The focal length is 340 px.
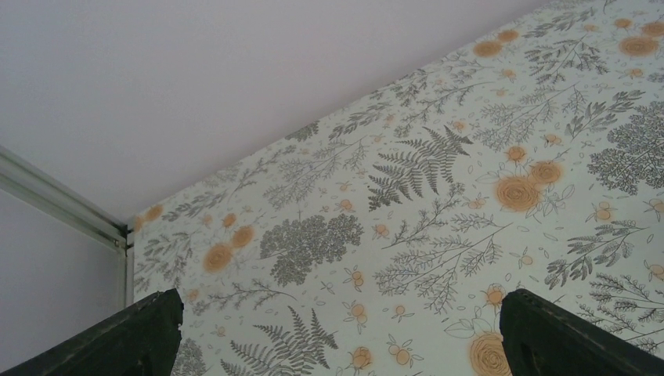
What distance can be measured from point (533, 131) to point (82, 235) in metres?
0.620

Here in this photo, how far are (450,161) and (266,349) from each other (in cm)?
29.9

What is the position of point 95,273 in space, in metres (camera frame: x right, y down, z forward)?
(-0.333, 0.121, 0.470)

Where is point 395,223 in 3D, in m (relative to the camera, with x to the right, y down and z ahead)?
(0.070, 0.042, 0.388)

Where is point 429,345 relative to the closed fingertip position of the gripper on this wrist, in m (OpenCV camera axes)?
(0.086, 0.109, 0.212)

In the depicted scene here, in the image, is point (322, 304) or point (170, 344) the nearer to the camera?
point (170, 344)

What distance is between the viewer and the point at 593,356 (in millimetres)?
61

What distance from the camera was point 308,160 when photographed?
19.16 inches

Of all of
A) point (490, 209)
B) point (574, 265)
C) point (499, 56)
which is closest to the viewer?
point (574, 265)

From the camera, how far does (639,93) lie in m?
0.395

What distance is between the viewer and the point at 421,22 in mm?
490

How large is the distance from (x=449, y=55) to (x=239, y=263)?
0.440 m

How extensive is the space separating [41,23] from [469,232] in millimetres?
484

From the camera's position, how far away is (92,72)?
381 mm

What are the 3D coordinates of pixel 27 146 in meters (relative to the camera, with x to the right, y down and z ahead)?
(-0.375, -0.050, 0.410)

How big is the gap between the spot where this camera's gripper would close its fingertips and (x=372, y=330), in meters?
0.258

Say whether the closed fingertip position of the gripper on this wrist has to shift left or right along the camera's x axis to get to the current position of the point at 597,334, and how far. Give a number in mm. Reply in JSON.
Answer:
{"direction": "right", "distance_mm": 49}

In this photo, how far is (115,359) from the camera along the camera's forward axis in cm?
6.9

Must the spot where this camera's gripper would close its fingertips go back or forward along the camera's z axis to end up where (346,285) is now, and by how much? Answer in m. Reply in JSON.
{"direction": "forward", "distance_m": 0.267}

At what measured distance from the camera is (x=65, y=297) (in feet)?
1.343

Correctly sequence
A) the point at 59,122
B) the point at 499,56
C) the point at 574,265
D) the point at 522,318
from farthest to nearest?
the point at 499,56, the point at 59,122, the point at 574,265, the point at 522,318

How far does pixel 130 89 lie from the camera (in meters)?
0.409

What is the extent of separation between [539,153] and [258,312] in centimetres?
36.7

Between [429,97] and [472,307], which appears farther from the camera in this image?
[429,97]

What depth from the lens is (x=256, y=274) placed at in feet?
1.319

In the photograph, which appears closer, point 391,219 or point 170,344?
point 170,344

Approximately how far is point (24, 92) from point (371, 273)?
16.91 inches
